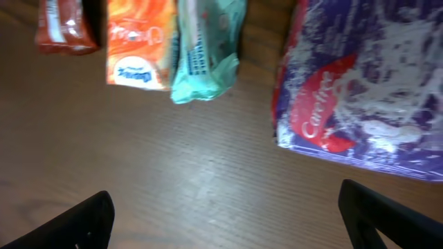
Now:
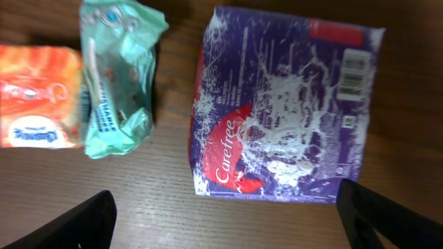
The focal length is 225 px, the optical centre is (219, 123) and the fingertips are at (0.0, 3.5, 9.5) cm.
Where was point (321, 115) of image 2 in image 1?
out of view
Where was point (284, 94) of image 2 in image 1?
[404, 43]
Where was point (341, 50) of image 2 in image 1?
out of view
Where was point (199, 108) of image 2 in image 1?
[294, 56]
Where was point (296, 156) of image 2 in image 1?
[403, 118]
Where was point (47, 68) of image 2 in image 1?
[147, 11]
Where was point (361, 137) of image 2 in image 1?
out of view
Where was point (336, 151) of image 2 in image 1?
out of view
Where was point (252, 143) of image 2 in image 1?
[350, 98]
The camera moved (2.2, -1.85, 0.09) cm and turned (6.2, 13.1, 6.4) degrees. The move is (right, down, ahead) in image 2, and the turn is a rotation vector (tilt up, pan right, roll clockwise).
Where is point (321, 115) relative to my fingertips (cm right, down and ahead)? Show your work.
Same point in image 1: out of view, so can't triangulate
Estimated depth ≈ 14.4 cm
Right of the camera = (x − centre x) × depth / focal length = (321 − 219) × 14.4 / 225 = 6.5 cm
Down from the camera = (y − centre y) × depth / focal length = (115 − 123) × 14.4 / 225 = -0.5 cm
Offset = (right, down, depth) − fingertips = (6.5, -0.5, 14.4) − (0.0, 3.5, 9.5) = (6.5, -4.0, 4.9) cm
Would the fingertips close on that exact spot? no
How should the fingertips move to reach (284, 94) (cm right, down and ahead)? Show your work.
Same point in image 1: (404, 43)
Lens distortion: small
Without the rotation = (404, 43) rotated by (-6.2, -13.1, -6.4) degrees = (319, 64)
Disparity in x = 319 − 284 = 35 px
Pixels from centre = 319 − 219 = 100 px
Depth = (focal length × move right − pixels from centre × move ahead) / disparity = (225 × 2.2 − 100 × 0.09) / 35 = (495 − 9) / 35 = 486 / 35 = 13.9 cm
Right of the camera = (x − centre x) × depth / focal length = (284 − 219) × 13.9 / 225 = 4.0 cm
Down from the camera = (y − centre y) × depth / focal length = (94 − 123) × 13.9 / 225 = -1.8 cm
Offset = (right, down, depth) − fingertips = (4.0, -1.8, 13.9) − (0.0, 3.5, 9.5) = (4.0, -5.3, 4.4) cm
Would the fingertips close on that exact spot? no
